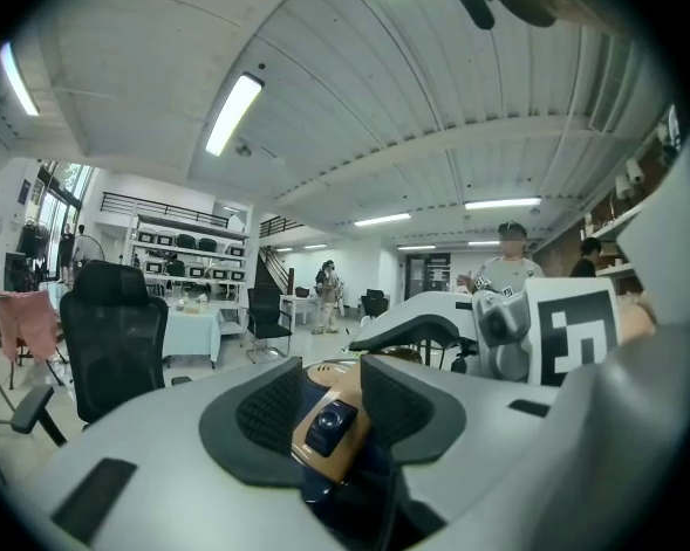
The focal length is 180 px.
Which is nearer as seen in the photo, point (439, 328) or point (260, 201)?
point (439, 328)

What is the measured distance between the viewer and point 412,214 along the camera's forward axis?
3.778m

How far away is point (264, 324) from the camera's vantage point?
2.215 meters

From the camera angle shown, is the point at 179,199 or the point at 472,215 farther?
the point at 179,199

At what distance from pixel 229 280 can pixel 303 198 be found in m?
2.032

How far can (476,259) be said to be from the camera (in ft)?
15.353

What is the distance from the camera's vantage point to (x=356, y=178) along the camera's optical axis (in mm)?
2644

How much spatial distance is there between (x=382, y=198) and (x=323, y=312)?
2620 millimetres

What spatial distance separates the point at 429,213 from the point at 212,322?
4.252 metres

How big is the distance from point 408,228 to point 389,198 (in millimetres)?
1770

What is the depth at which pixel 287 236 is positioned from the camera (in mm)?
4997

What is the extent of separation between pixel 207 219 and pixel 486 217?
31.285 feet

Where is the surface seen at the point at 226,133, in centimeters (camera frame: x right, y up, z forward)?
(-111.8, 137.8, 120.6)

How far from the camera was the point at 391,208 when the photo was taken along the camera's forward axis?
370.4 cm

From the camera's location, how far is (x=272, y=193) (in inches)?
126.43

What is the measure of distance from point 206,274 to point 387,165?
3.078 m

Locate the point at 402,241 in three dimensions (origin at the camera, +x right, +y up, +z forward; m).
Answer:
(1.734, 1.021, 5.175)

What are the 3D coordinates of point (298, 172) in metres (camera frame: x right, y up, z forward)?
(-0.737, 1.666, 2.540)

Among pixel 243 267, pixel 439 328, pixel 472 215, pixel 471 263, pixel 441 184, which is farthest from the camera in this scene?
pixel 471 263

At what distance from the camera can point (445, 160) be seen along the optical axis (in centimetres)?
197.5

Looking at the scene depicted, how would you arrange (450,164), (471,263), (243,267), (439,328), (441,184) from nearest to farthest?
(439,328) → (450,164) → (441,184) → (243,267) → (471,263)

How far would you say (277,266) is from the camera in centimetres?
543.5

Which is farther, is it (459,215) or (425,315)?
(459,215)
